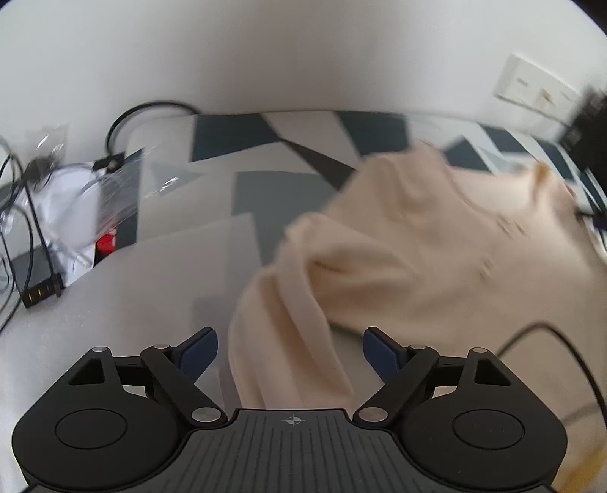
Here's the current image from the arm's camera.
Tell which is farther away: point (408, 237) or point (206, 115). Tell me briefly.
Point (206, 115).
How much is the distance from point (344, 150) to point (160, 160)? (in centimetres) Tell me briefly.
Roughly 21.9cm in a straight line.
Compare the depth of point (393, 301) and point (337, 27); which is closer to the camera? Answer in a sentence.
Point (393, 301) is closest.
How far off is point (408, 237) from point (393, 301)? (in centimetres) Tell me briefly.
Somewhere around 6.5cm.
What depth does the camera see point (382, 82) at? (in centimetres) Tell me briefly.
Looks like 31.9cm.
